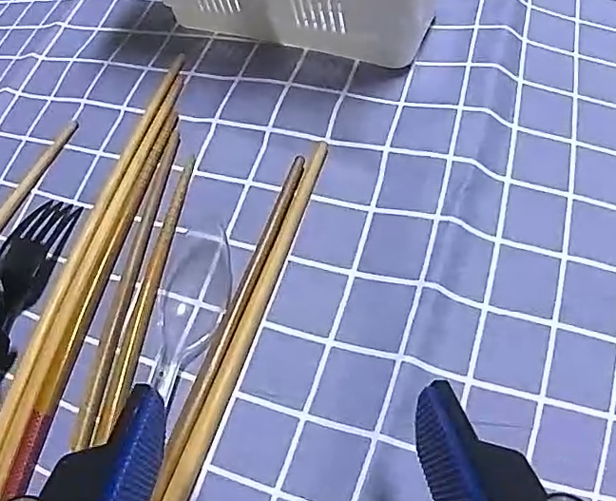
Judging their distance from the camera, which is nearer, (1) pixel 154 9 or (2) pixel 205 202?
(2) pixel 205 202

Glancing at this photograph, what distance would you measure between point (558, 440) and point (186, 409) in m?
0.13

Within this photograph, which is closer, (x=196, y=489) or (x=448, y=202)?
(x=196, y=489)

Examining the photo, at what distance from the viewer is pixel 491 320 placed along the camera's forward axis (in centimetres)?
19.7

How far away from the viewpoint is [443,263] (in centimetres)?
20.9

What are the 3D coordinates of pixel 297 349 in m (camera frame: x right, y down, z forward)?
(-0.004, 0.035, 0.203)

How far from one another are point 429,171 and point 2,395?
19.6 centimetres

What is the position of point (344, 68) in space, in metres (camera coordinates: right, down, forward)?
(0.017, -0.084, 0.261)

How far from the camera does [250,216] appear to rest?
233 mm

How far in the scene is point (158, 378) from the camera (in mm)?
206

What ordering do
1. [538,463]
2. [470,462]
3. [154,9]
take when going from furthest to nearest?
[154,9], [538,463], [470,462]

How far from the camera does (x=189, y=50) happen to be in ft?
0.94

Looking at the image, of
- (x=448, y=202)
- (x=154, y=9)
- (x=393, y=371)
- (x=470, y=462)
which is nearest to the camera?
(x=470, y=462)

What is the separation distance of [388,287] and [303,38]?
12.9 cm

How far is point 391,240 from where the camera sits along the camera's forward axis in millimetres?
217

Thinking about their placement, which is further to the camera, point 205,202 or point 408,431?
point 205,202

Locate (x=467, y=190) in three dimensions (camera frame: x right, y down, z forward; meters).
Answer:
(0.062, -0.023, 0.221)

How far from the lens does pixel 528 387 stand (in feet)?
0.60

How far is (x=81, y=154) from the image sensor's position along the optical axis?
0.27 meters

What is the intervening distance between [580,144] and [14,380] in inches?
9.86

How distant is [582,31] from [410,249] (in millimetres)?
153

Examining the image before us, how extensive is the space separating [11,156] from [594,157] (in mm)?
277

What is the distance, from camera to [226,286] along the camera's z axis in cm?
21.9
